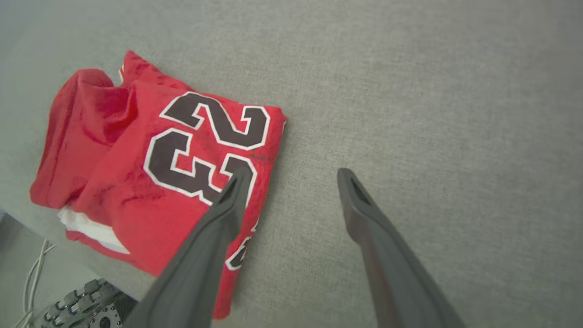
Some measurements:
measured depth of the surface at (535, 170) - 15 centimeters.
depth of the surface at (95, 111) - 18 centimeters.
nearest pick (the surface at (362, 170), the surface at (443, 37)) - The surface at (362, 170).
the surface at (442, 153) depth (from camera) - 17 centimeters.
